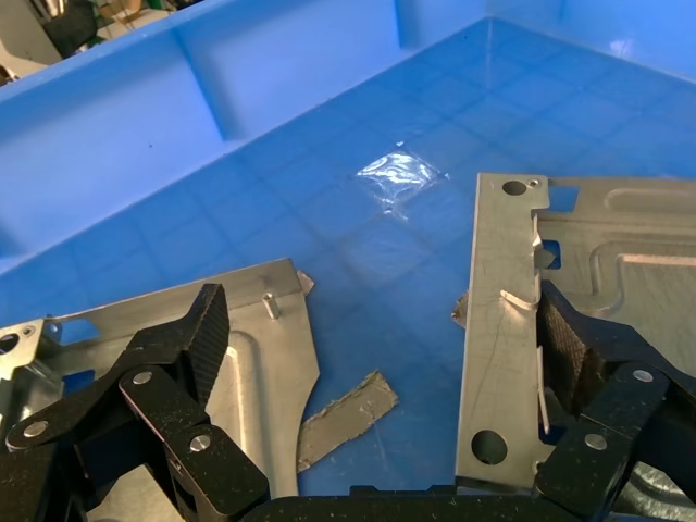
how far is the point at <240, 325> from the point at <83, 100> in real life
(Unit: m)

0.126 metres.

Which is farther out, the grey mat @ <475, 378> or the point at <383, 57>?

No grey mat visible.

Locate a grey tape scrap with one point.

<346, 408>

